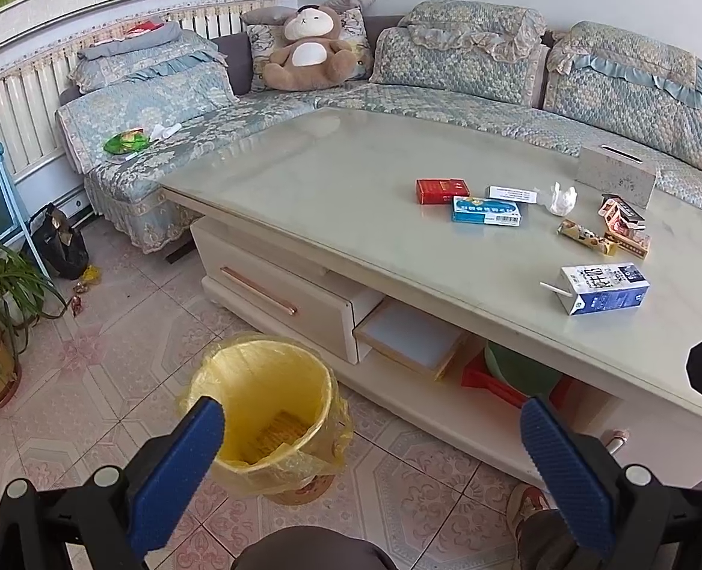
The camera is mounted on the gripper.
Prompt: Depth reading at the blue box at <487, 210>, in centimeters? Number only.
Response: 57.0

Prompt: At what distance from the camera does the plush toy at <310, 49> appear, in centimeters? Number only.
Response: 171.4

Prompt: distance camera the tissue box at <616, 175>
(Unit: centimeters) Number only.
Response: 62.8

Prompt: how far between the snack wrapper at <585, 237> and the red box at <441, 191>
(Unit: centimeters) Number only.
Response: 26.4

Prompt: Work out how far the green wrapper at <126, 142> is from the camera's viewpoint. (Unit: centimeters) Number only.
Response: 126.5

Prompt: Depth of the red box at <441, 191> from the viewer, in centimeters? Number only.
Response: 62.9

